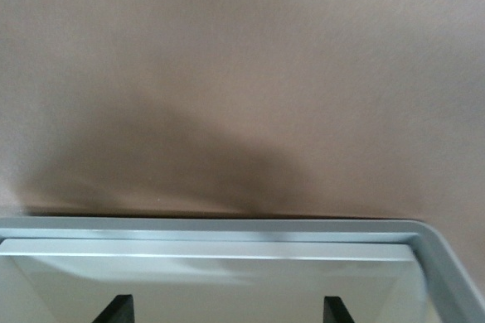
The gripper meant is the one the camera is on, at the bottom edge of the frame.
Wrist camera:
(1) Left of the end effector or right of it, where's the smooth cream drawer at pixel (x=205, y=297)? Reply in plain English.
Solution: To center on the smooth cream drawer at pixel (x=205, y=297), the arm must translate left.
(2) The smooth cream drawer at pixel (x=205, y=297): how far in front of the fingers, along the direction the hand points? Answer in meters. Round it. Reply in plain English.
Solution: Depth-wise, along the approach, the smooth cream drawer at pixel (x=205, y=297) lies in front of the fingers by 0.06 meters.
